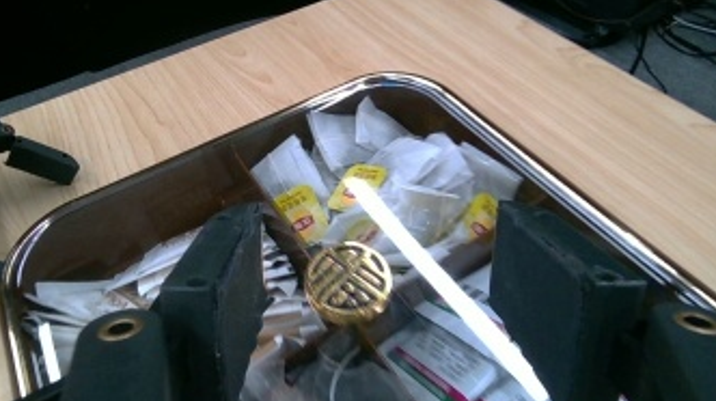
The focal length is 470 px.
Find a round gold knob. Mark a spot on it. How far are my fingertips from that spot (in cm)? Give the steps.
Where the fingertips would meet: at (377, 229), depth ≈ 11.2 cm
Round gold knob: at (348, 281), depth ≈ 17.8 cm
Ahead = object depth - fingertip depth = 17.8 - 11.2 = 6.6 cm
Right of the fingertips ≈ -0.6 cm
Down from the fingertips ≈ 2.3 cm
Straight-line distance = √(ahead² + right² + down²) = √(6.6² + (-0.6)² + 2.3²) = 7.0 cm
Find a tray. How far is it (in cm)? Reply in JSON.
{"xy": [402, 85], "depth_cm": 29.2}
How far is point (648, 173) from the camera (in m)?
0.316
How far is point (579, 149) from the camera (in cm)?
33.3
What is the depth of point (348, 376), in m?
0.181
